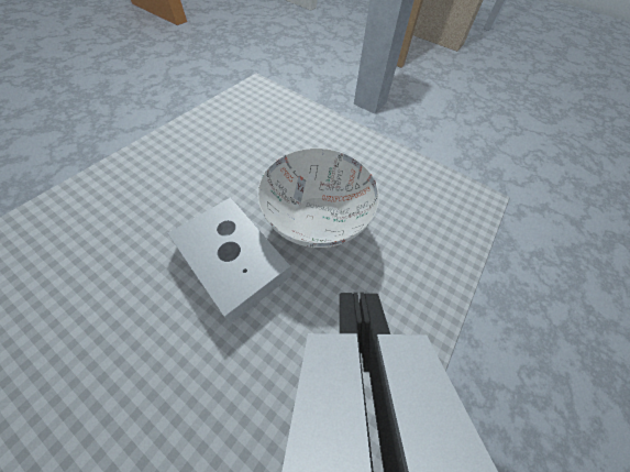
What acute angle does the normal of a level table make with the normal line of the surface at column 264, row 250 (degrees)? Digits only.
0
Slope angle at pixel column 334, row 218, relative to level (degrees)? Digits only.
1
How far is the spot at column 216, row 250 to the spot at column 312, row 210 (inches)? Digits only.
6
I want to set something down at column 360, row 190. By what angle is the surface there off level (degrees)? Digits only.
57
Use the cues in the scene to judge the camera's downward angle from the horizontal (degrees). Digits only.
61
